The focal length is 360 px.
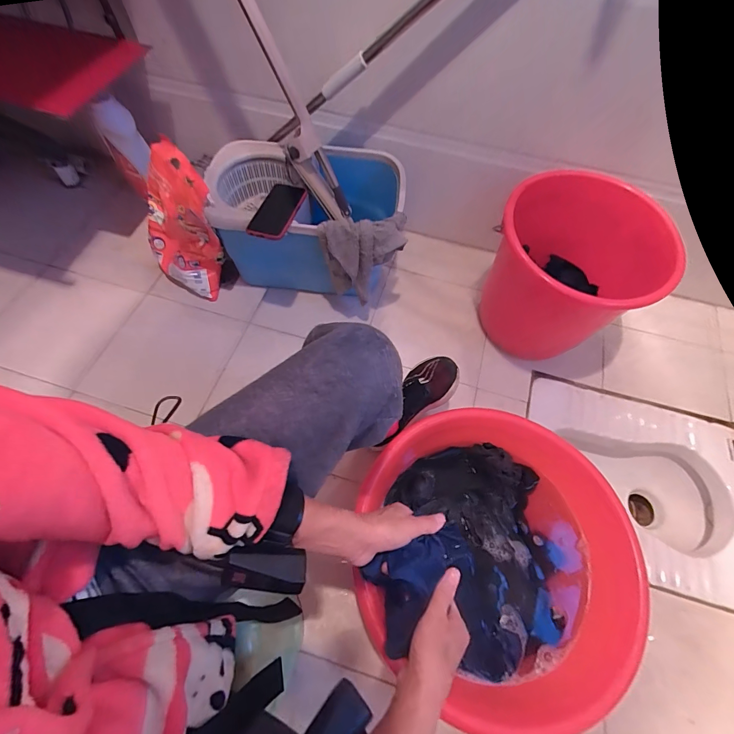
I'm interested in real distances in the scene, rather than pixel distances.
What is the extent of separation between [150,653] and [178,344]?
859mm

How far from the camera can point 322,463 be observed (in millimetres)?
383

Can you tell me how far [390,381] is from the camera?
0.379 metres

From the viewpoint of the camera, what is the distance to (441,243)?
1121 mm

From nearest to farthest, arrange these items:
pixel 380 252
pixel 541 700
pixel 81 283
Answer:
pixel 541 700 → pixel 380 252 → pixel 81 283

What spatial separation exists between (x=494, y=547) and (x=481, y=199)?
2.813ft

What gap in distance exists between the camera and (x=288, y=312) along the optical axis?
102.4 cm

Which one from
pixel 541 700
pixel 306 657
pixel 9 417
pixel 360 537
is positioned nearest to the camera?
pixel 9 417

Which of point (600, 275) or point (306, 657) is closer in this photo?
point (306, 657)

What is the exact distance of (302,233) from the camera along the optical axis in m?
0.811

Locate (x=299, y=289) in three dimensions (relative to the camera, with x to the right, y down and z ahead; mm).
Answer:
(-190, -218, 1032)

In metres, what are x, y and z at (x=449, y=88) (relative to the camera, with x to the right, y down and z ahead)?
(0.187, -0.628, 0.823)

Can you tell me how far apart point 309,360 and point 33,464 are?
0.708 ft

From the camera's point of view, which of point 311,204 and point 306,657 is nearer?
point 306,657

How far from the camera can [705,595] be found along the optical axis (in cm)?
73.2

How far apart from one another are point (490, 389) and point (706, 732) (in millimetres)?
697

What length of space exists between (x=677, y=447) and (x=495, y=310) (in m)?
0.549

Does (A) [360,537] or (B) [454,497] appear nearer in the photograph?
(A) [360,537]

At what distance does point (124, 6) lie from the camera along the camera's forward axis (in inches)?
35.64

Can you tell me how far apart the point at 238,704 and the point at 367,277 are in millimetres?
767

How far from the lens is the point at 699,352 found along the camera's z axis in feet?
3.285

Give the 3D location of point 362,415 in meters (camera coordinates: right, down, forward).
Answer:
(-0.004, 0.050, 0.374)

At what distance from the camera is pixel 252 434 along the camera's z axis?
14.07 inches
